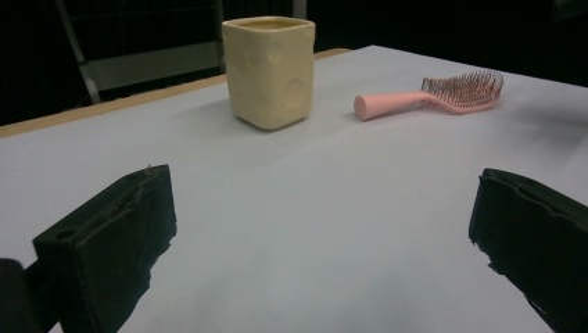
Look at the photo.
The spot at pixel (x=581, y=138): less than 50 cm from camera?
Yes.

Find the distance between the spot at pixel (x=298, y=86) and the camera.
34.0 cm.

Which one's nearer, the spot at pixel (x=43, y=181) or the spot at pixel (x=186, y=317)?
The spot at pixel (x=186, y=317).

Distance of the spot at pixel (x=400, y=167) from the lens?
29.2 cm.

